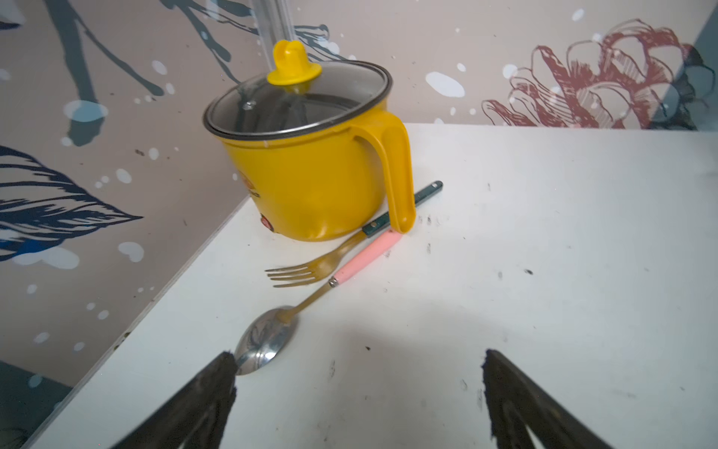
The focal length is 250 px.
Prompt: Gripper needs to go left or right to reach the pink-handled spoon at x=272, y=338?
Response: left

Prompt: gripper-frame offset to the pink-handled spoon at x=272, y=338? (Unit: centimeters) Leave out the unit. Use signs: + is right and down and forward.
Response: -6.8, 8.2, 7.7

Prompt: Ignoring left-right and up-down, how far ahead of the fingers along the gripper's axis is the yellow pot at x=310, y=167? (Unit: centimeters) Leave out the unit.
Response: 12.9

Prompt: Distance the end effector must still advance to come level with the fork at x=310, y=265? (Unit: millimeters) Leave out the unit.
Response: 139

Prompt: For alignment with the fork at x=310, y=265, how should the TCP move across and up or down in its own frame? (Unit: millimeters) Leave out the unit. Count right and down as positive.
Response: -46, 60

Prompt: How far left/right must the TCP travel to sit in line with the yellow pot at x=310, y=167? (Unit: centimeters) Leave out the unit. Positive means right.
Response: -3.6

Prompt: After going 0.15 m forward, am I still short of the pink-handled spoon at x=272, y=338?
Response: no

